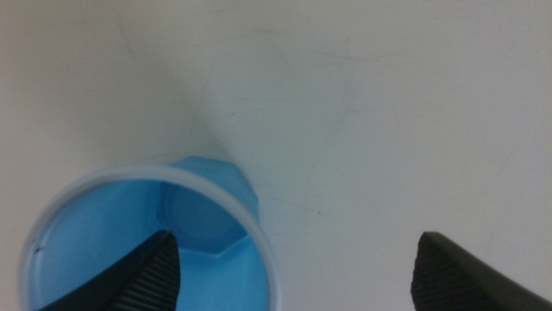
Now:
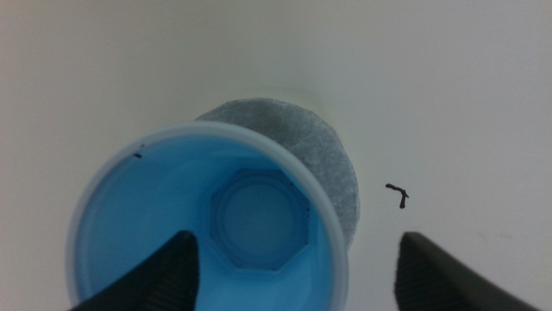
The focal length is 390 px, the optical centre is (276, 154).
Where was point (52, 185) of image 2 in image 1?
out of view
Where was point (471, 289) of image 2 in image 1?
on the gripper
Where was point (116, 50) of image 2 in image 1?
out of view
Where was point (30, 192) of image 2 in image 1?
out of view
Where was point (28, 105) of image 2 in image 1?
out of view
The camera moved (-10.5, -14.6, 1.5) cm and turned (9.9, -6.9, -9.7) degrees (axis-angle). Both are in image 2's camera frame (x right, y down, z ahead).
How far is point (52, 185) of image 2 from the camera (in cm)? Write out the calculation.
Same point in image 1: out of view, so can't triangulate
Depth by eye: about 17.6 cm
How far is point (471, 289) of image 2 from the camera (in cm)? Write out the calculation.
Same point in image 1: it moves with the camera, so can't triangulate
Depth by eye: about 8.3 cm
